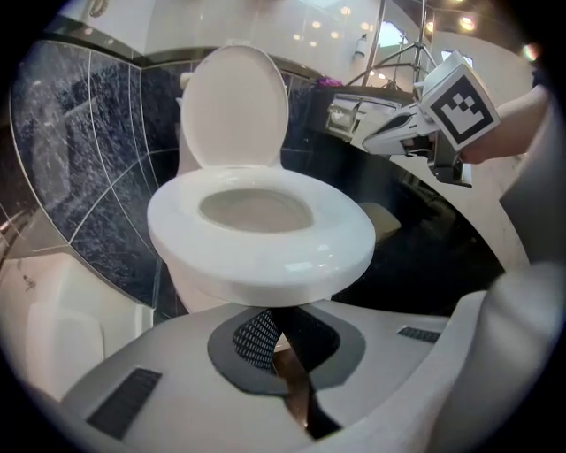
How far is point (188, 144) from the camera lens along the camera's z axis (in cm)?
33.3

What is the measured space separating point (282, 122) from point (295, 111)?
0.303 m

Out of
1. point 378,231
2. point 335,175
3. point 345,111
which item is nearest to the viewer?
point 345,111

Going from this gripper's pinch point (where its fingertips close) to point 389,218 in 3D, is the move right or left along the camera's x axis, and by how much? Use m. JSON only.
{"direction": "right", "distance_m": 0.599}

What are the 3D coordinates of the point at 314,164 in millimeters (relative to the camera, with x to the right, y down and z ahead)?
(243, -417, 870)

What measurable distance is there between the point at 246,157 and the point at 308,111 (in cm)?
50.1

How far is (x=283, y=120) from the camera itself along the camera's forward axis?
412 millimetres

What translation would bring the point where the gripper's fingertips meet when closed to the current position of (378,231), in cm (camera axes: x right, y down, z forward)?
(42.6, -2.1, 39.5)

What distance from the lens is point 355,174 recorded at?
0.740 meters

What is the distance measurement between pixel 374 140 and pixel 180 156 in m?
0.607

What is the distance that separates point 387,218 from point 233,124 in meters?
0.846

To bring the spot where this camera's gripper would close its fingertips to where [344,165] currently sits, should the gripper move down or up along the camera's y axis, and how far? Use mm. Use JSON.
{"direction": "up", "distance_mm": 443}

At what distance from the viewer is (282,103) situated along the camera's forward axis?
0.377 meters

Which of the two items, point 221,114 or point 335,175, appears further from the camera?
point 335,175

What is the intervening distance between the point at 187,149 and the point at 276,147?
30.6cm

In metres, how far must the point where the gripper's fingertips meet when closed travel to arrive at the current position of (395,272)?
0.790

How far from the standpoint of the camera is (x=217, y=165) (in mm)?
408

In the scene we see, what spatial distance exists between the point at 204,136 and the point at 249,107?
0.580ft

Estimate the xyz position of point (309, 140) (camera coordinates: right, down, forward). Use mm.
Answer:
(182, -515, 733)

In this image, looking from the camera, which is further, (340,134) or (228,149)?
(340,134)

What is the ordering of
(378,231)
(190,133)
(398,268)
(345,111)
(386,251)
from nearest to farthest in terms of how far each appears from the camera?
(190,133) < (345,111) < (378,231) < (398,268) < (386,251)

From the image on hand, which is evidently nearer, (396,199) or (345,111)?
(345,111)

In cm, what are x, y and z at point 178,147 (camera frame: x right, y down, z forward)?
(-49.4, -37.5, 50.8)

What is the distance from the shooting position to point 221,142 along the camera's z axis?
14.94 inches

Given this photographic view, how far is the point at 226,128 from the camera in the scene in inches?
14.37

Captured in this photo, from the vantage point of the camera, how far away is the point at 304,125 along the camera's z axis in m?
0.656

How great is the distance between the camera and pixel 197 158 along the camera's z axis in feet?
1.202
